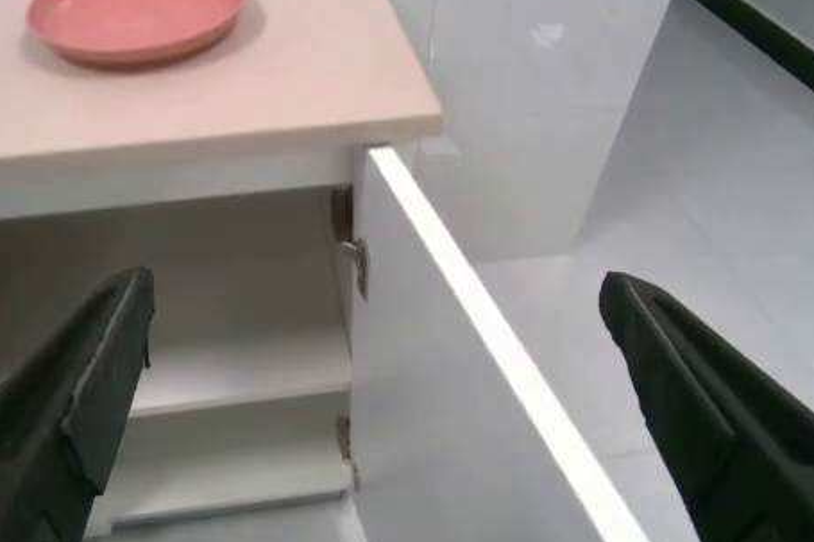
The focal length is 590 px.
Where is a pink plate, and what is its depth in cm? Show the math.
Position in the image: (111, 22)
Edge pixels: (29, 23), (231, 23)
Apparent size = 231 - 29 = 202 px
Physical size ≈ 15.1 cm
Depth = focal length · physical size / apparent size = 590 · 15.1 / 202 = 44.1 cm
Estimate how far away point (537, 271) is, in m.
1.304
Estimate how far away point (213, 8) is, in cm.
45.1
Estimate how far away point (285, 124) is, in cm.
38.3
